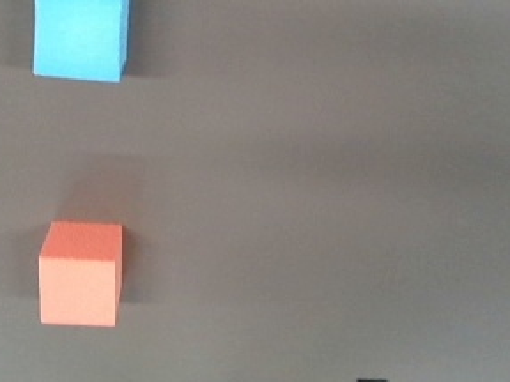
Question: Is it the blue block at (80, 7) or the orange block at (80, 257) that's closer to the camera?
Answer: The blue block

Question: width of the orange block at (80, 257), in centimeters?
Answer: Roughly 6.4cm

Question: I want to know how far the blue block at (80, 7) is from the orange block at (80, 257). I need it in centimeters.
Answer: Roughly 19.7cm

